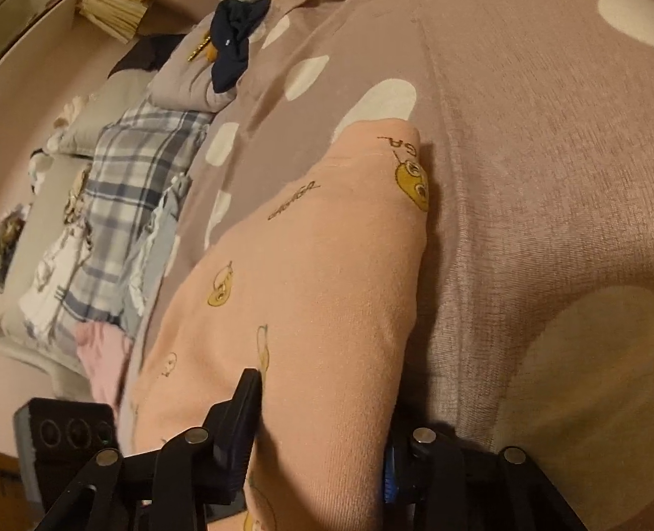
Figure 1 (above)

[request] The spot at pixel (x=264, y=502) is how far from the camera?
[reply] Approximately 7.1 cm
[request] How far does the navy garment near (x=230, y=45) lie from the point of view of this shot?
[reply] Approximately 45.9 cm
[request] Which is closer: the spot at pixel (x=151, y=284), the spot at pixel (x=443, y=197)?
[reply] The spot at pixel (x=443, y=197)
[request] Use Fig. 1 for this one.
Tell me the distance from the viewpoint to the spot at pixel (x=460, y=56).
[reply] Approximately 12.5 cm
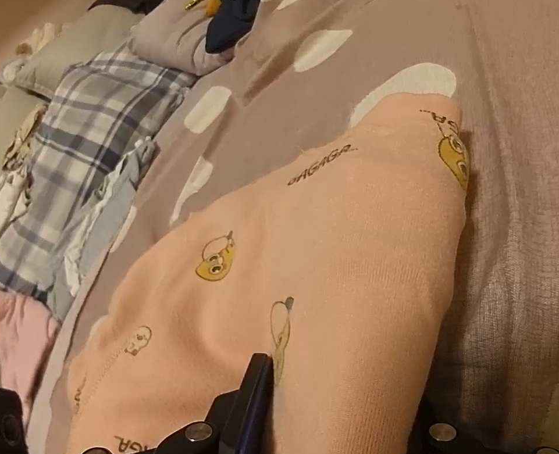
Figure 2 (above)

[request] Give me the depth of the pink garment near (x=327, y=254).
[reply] Approximately 8.8 cm
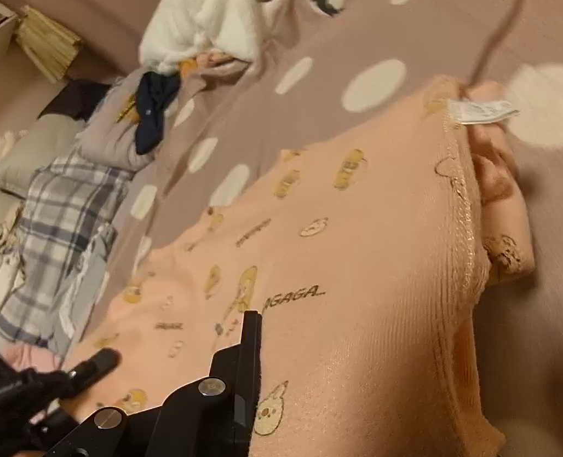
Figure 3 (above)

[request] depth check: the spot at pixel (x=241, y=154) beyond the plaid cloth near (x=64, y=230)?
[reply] No
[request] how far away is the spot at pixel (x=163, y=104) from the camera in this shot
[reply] Approximately 70.7 cm
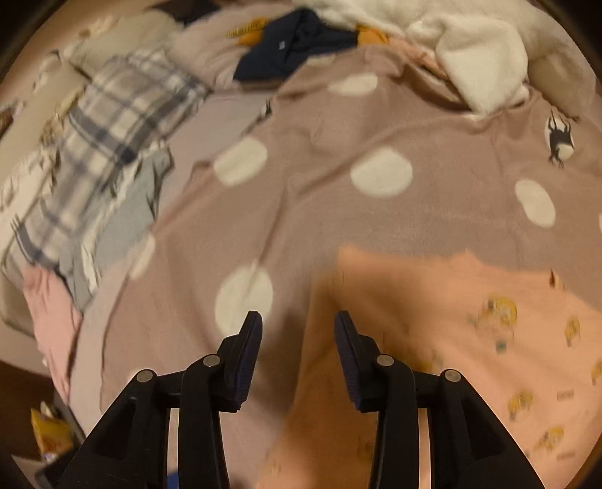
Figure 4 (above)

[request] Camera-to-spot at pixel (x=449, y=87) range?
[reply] Approximately 21.7 cm
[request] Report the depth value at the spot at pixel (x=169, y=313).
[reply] Approximately 21.4 cm
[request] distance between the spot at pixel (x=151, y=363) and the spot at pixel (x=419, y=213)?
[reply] Approximately 31.3 cm
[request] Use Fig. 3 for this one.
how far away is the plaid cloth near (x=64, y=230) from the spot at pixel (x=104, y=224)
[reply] Approximately 11.4 cm
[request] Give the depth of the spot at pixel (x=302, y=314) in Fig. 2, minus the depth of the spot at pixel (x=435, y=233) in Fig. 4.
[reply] -9.4 cm
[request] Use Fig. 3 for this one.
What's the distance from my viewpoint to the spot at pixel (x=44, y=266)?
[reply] Approximately 67.8 cm
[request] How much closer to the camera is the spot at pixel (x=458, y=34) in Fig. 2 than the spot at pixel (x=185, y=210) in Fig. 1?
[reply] 24.3 cm
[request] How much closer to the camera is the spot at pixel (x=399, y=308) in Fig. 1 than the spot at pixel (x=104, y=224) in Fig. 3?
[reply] 68.9 cm
